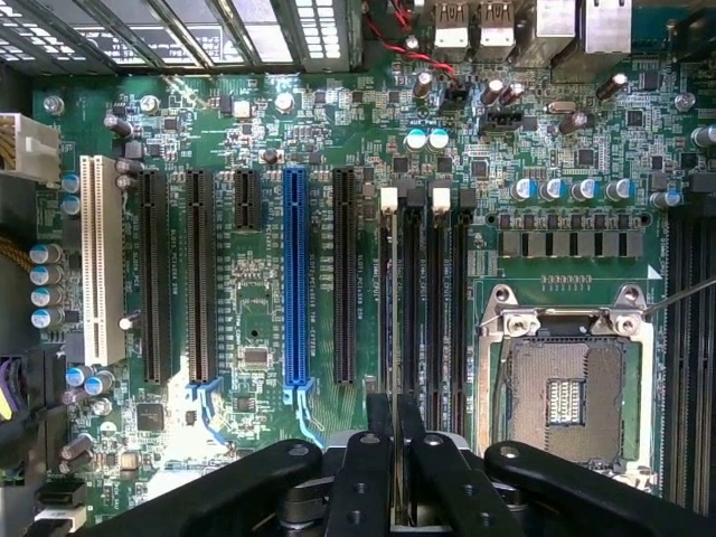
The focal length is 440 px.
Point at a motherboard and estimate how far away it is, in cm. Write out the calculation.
Pixel: (292, 246)
Edge pixels: (44, 302), (666, 270)
Size in pixels = √((666 - 44)² + (302 - 270)²) = 623 px
True size ≈ 26.5 cm
Distance from the camera = focal length × true size / size in pixels = 440 × 26.5 / 623 = 18.7 cm
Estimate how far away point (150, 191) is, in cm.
18.1
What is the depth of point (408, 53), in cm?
17.0
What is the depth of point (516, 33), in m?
0.173
